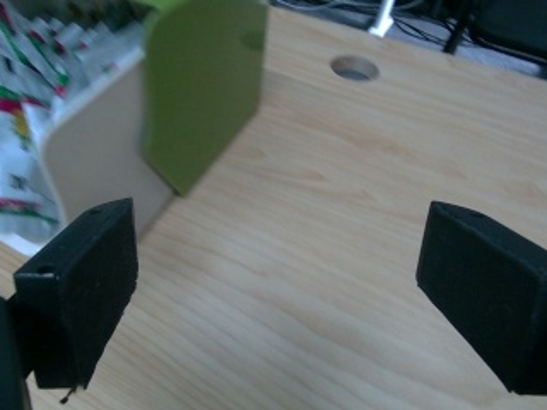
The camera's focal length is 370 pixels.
### From the camera's point of view, is point (48, 333) or the white box at (94, 144) farther away?
A) the white box at (94, 144) B) point (48, 333)
A)

### From the camera's point of view, is point (368, 106) or point (267, 304) farther away?
A) point (368, 106) B) point (267, 304)
A)

### From the camera's point of view, is point (194, 142) or point (341, 193) farther away?
A) point (341, 193) B) point (194, 142)
A)

### From the camera's point of view, is point (281, 342) or point (520, 248) farther away?
A) point (281, 342) B) point (520, 248)
A)

### How far off is the white box at (94, 144) from point (267, 304)?
A) 20 cm B) 13 cm C) 33 cm D) 8 cm
B)

### If you stretched a string from point (368, 106) straight to point (281, 342), how long would it be?
A) 11 cm B) 5 cm C) 23 cm
C)

